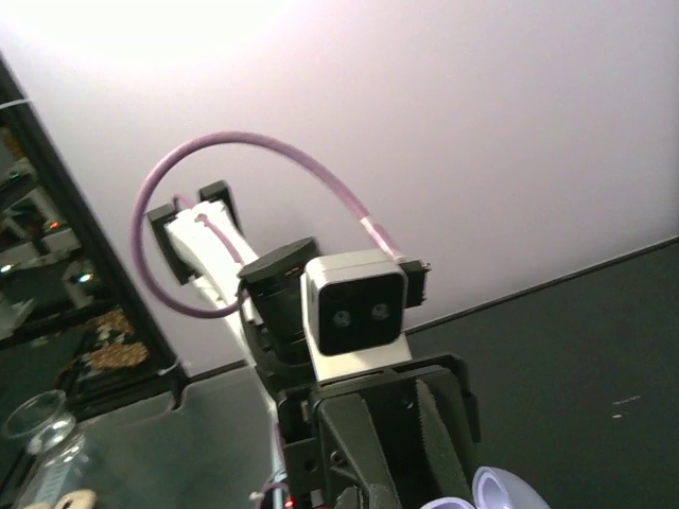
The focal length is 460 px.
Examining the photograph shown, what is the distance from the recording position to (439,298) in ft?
2.757

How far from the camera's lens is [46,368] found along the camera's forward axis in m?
1.023

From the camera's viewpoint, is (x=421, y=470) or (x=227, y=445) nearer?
(x=421, y=470)

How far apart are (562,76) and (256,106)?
1.552 ft

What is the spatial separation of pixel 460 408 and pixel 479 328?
57.4 cm

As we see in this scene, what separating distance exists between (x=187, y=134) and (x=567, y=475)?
645 mm

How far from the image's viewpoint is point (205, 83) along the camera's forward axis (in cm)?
62.8

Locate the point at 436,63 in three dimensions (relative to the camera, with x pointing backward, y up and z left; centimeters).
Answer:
(-66.3, 27.9, -14.2)

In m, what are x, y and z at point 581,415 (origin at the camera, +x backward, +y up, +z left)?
(-0.561, -0.201, -0.304)

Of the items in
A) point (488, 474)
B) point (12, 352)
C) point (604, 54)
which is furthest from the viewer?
point (12, 352)

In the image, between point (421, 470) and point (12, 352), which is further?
point (12, 352)

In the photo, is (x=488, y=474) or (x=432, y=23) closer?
(x=488, y=474)

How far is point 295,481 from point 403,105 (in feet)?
1.911

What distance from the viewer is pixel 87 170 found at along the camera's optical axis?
65.2cm

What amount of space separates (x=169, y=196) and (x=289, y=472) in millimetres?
559

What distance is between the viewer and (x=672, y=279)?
0.721 metres

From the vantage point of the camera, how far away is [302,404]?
22.2cm

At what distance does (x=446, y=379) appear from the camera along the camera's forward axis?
0.218 metres

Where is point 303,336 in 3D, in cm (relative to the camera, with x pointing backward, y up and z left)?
(-28.3, -5.0, 2.1)

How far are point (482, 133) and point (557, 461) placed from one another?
0.477 metres

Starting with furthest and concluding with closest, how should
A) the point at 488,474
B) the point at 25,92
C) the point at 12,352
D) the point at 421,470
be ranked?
1. the point at 12,352
2. the point at 25,92
3. the point at 421,470
4. the point at 488,474

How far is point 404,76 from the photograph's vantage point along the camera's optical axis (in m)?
0.665

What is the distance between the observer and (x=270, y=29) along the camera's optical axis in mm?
611
